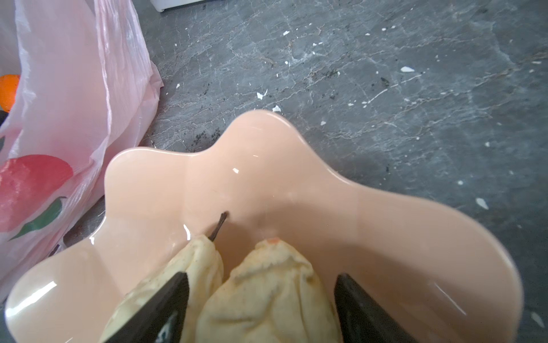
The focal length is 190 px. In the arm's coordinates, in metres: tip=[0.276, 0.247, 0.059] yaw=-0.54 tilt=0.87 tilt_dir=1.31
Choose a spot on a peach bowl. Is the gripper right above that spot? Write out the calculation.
Peach bowl: at (210, 182)
Where the gripper would land: (281, 270)
Error right in the picture: about -0.039 m
Error up in the picture: about 0.053 m
Picture right, in the arm's axes = (cos(yaw), sin(yaw)) = (cos(-0.54), sin(-0.54)) = (0.858, -0.514)
Picture up, in the arm's axes = (-sin(yaw), cos(yaw)) = (0.514, 0.858)
Move = error right * picture right + error up * picture up = -0.039 * (0.858, -0.514) + 0.053 * (0.514, 0.858) = (-0.006, 0.066) m
Target = tip + move = (0.276, 0.247) + (-0.006, 0.066) = (0.270, 0.313) m
Distance to move = sqrt((-0.006)^2 + 0.066^2) = 0.066 m
Lined up (within 0.02 m)? 0.066 >= 0.02, so no
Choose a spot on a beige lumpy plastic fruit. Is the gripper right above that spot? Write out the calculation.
Beige lumpy plastic fruit: at (204, 283)
Where the gripper would land: (281, 270)
Error right in the picture: about -0.025 m
Error up in the picture: about -0.001 m
Picture right, in the arm's axes = (cos(yaw), sin(yaw)) = (cos(-0.54), sin(-0.54)) = (0.858, -0.514)
Picture up, in the arm's axes = (-sin(yaw), cos(yaw)) = (0.514, 0.858)
Move = error right * picture right + error up * picture up = -0.025 * (0.858, -0.514) + (-0.001) * (0.514, 0.858) = (-0.022, 0.012) m
Target = tip + move = (0.276, 0.247) + (-0.022, 0.012) = (0.254, 0.259) m
Distance to move = sqrt((-0.022)^2 + 0.012^2) = 0.025 m
Lined up (within 0.02 m)? 0.025 >= 0.02, so no
